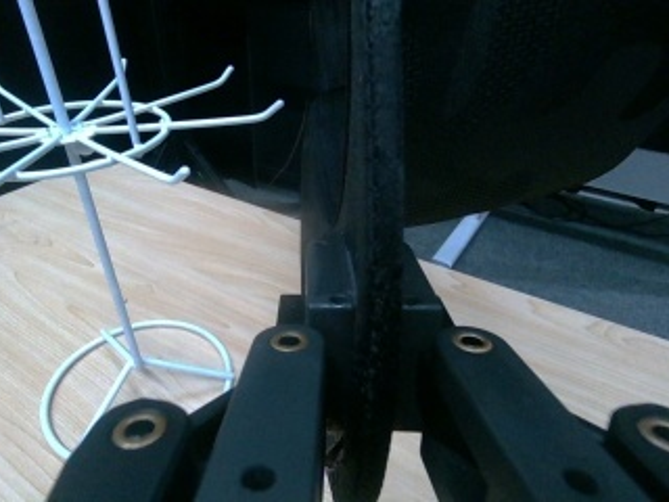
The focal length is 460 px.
Identify whichever of the point at (65, 199) and the rack at (76, 137) lies farther from the camera.
the point at (65, 199)

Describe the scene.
A black gripper is holding the edge of a large dark object above a light wood-grain surface. To the left stands a white wire rack with hooked arms and a round base. A dark carpeted floor is visible beyond the surface on the right.

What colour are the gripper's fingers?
The gripper's fingers are black.

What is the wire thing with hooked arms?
It is a small display rack with hooks for hanging things.

